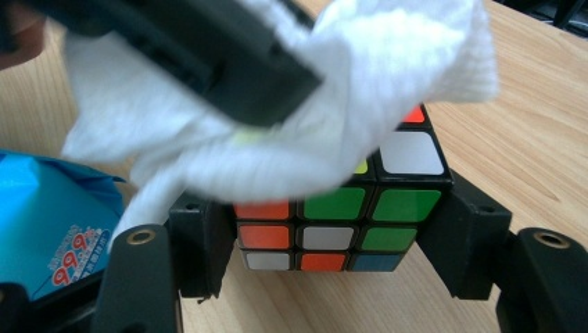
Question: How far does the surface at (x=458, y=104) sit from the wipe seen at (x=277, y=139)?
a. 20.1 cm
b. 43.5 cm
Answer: a

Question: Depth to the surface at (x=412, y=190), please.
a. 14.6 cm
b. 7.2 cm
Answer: b

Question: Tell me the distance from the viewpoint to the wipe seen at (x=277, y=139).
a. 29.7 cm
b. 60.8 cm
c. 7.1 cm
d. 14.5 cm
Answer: c

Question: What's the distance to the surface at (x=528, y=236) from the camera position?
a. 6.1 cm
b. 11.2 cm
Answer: a

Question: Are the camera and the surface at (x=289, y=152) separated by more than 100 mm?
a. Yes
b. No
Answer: b

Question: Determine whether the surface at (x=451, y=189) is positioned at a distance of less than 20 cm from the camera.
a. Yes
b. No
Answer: a

